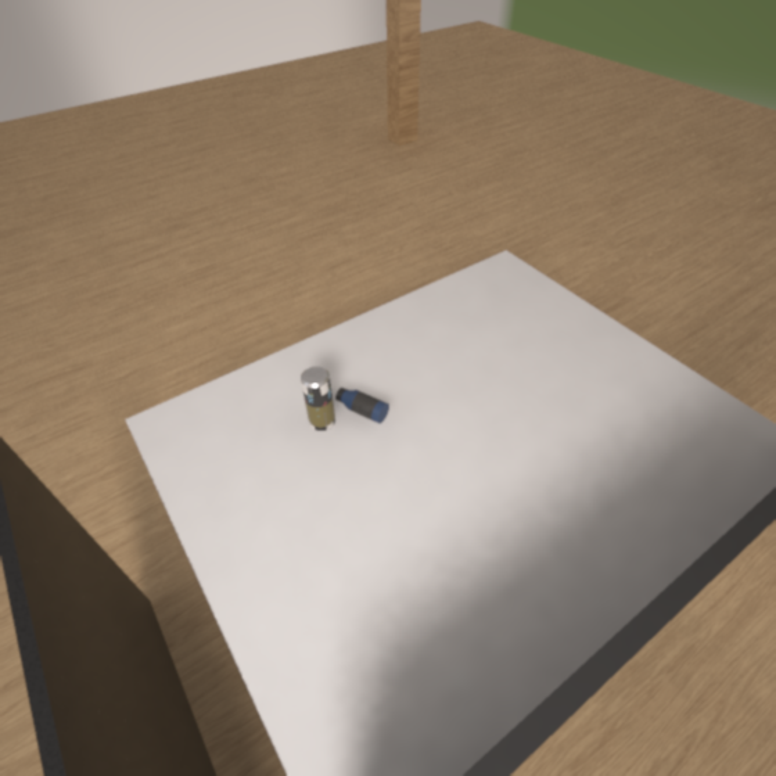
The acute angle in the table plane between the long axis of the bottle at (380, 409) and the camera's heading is 59°.
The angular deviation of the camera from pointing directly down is 43°.
